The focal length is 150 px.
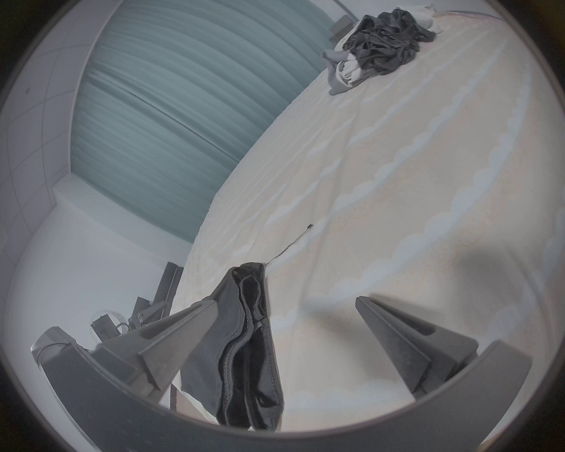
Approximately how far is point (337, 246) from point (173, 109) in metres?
1.84

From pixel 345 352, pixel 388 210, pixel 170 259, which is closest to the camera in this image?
pixel 345 352

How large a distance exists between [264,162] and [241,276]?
0.43m

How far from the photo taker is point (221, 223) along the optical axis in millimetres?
555

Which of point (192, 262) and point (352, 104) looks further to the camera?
point (192, 262)

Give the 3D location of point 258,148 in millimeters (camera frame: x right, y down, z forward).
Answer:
(-139, -450, 817)

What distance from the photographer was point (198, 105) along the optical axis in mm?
1081

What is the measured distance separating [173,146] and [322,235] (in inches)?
73.78

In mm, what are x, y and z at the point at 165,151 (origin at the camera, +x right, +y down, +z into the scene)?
(-1286, -826, 1310)

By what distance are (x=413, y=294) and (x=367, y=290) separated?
32 mm

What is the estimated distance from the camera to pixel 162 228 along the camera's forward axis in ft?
6.73

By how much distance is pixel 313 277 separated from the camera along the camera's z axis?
13.9 centimetres

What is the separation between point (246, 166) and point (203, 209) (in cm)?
145.4

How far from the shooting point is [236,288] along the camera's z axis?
18.4 centimetres

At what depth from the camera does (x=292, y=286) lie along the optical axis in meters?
0.15

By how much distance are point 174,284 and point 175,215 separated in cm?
98.4

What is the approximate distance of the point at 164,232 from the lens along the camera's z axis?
206.2 cm

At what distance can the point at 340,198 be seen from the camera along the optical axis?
16.0 centimetres

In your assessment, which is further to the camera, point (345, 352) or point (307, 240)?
point (307, 240)

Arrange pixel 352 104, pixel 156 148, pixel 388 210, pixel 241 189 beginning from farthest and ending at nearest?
pixel 156 148 > pixel 241 189 > pixel 352 104 > pixel 388 210

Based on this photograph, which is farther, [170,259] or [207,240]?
[170,259]

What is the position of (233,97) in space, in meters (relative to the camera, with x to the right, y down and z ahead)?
(-0.445, -1.173, 1.094)

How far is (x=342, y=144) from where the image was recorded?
201 mm
